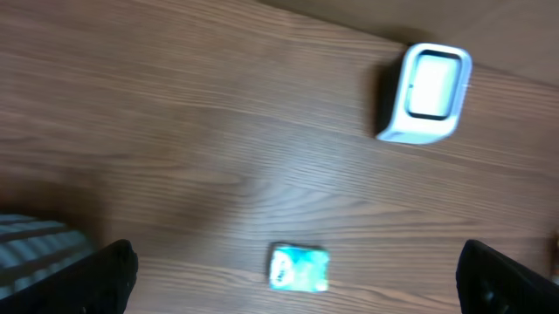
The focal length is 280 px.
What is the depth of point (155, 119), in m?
0.38
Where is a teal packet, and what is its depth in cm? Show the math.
Location: (298, 262)
Edges: (269, 266), (326, 270)
Apparent size = √((326 - 269)² + (270 - 266)²) = 57 px
Real size ≈ 7.5 cm
Depth = focal length · real size / apparent size = 280 · 7.5 / 57 = 36.8 cm
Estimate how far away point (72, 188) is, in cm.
35.3
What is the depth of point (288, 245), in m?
0.39
